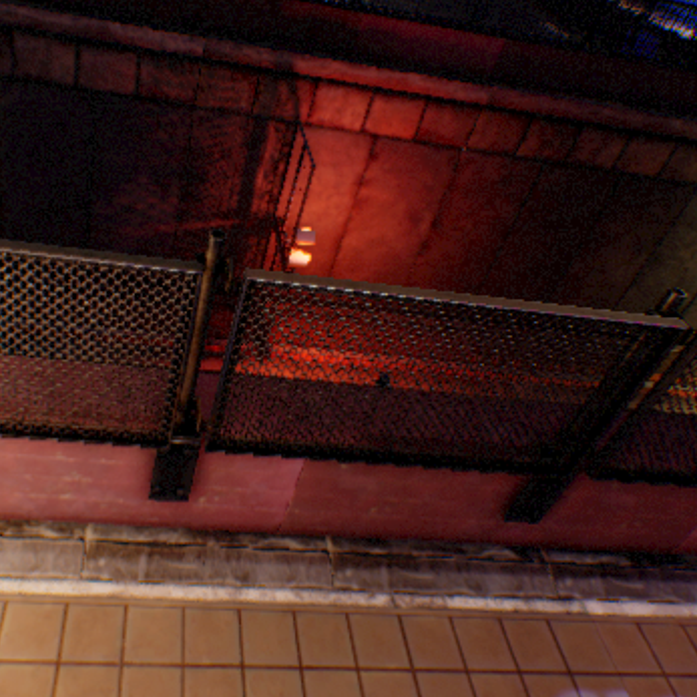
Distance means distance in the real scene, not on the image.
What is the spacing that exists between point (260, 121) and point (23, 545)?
11.2 metres

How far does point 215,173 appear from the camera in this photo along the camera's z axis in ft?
45.2

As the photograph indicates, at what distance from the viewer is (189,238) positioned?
48.3 feet

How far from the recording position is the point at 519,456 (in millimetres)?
3999

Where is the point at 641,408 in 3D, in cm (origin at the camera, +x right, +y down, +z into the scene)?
(153, 30, 386)

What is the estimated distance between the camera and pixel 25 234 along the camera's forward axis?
13.7 m

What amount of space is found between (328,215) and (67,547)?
12187 millimetres

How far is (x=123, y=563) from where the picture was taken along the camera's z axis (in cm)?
393

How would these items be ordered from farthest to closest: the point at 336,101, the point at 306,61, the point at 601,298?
the point at 601,298 → the point at 336,101 → the point at 306,61

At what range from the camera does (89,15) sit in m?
11.0

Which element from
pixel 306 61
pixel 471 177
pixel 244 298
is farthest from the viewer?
pixel 471 177

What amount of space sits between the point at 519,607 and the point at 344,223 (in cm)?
1174

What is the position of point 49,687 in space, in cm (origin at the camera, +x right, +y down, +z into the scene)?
(-161, 180, 332)

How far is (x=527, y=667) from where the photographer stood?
4406 mm

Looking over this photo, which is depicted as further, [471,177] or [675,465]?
[471,177]

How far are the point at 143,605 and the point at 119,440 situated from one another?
1186 millimetres

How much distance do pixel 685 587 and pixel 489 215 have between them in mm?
11912

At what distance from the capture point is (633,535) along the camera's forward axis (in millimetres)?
5218

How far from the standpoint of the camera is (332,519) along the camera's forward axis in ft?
14.6

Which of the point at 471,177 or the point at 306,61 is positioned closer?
the point at 306,61

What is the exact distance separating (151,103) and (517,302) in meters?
11.5

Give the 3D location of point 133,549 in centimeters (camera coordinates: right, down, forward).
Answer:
(-139, 127, 400)

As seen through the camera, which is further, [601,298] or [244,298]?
[601,298]
